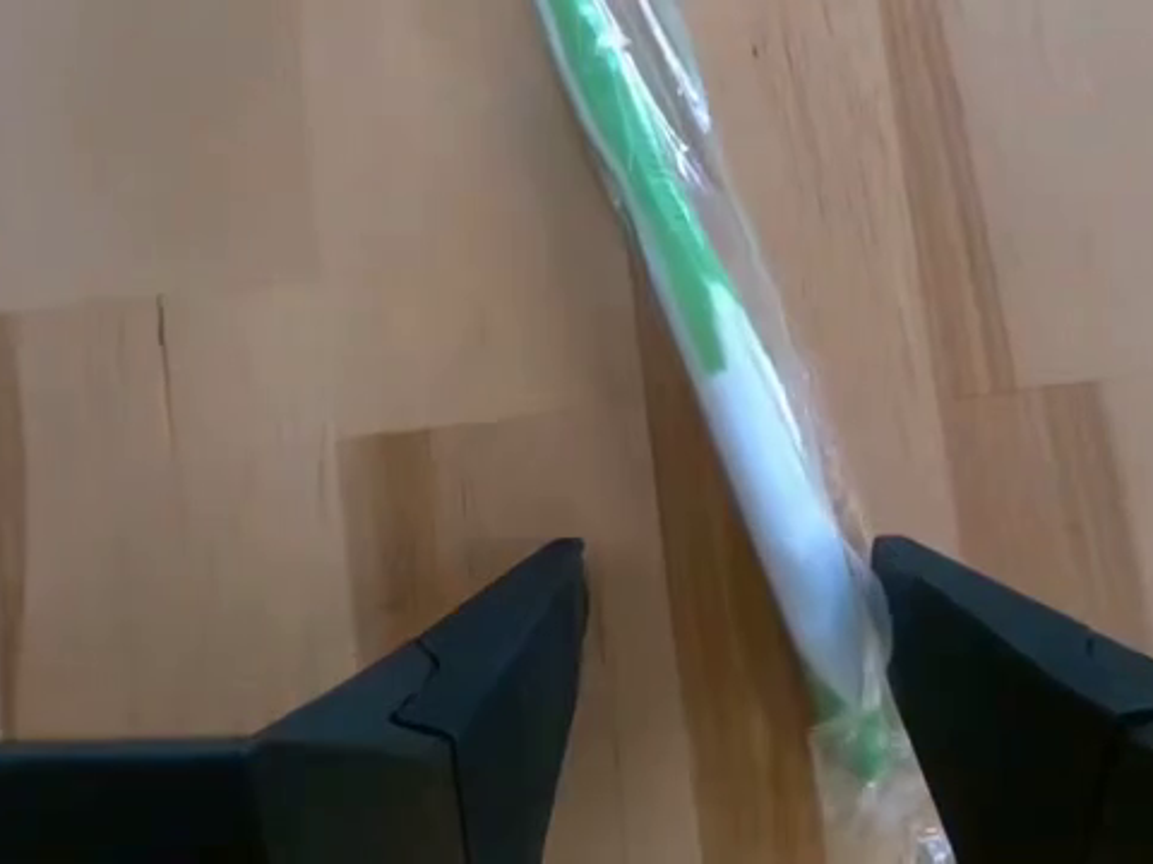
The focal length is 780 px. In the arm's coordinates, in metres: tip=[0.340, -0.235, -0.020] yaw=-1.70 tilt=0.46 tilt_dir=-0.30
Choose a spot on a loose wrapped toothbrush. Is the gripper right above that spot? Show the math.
Loose wrapped toothbrush: at (712, 382)
Spot straight below the gripper: (740, 563)
Gap right in the picture ≈ -0.007 m
Gap up in the picture ≈ 0.022 m
Picture right, in the arm's axes = (cos(yaw), sin(yaw)) = (cos(-1.70), sin(-1.70)) = (-0.129, -0.992)
Picture up, in the arm's axes = (-sin(yaw), cos(yaw)) = (0.992, -0.129)
Move = gap right × picture right + gap up × picture up = -0.007 × (-0.129, -0.992) + 0.022 × (0.992, -0.129) = (0.023, 0.004) m
New position = tip + move = (0.340, -0.235) + (0.023, 0.004) = (0.363, -0.231) m
Length of the move = √(0.023² + 0.004²) = 0.023 m
Lined up (within 0.02 m)? 0.023 ≥ 0.02, so no
